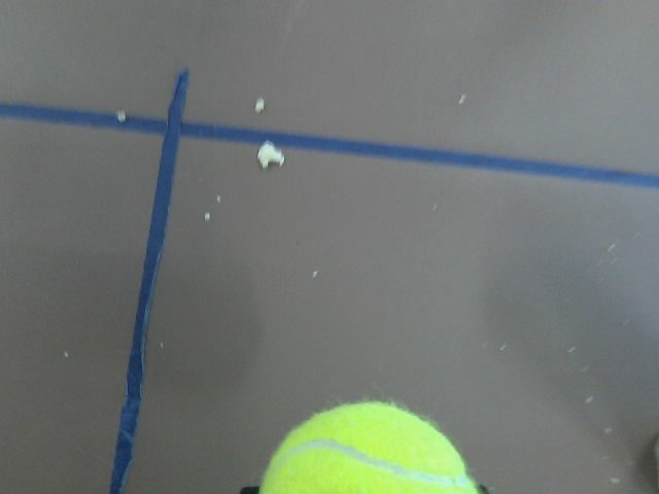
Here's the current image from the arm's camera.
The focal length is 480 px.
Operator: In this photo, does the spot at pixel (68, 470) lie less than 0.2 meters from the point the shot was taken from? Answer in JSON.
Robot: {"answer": false}
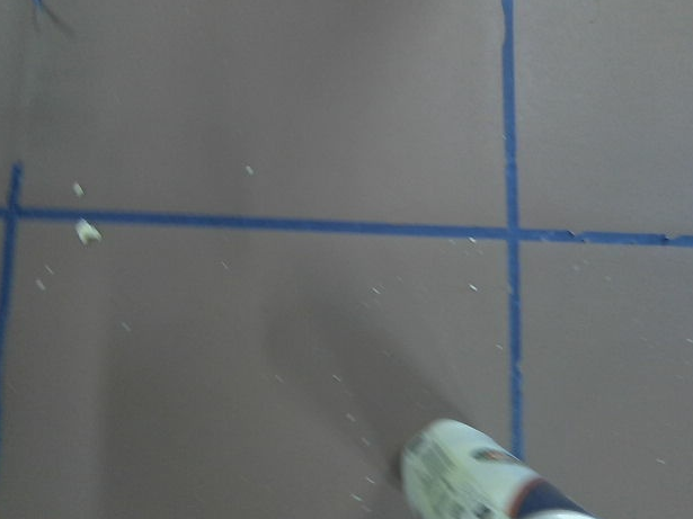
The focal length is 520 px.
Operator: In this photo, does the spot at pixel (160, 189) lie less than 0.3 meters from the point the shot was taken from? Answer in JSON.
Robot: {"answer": false}
